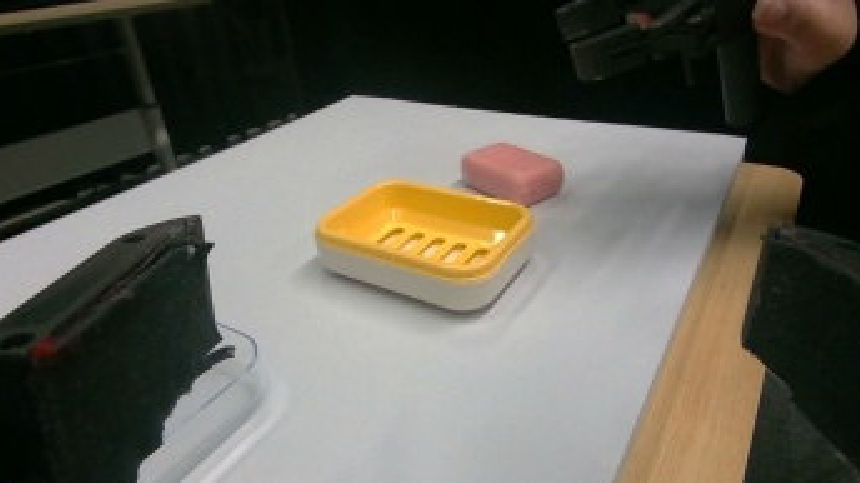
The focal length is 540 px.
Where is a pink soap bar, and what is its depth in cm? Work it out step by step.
Location: (518, 176)
Opposite edges: (463, 157), (558, 189)
Size in the image = sqrt((558 - 463)^2 + (189 - 157)^2) = 100 px
True size: about 8.5 cm
Distance from the camera = focal length * true size / size in the image = 540 * 8.5 / 100 = 45.9 cm
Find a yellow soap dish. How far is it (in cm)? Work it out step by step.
Location: (433, 241)
Opposite edges: (320, 221), (523, 264)
Size in the image = sqrt((523 - 320)^2 + (264 - 221)^2) = 208 px
True size: about 13.7 cm
Distance from the camera = focal length * true size / size in the image = 540 * 13.7 / 208 = 35.6 cm
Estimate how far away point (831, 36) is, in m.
0.311
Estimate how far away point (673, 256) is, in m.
0.363
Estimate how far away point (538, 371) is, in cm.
27.9
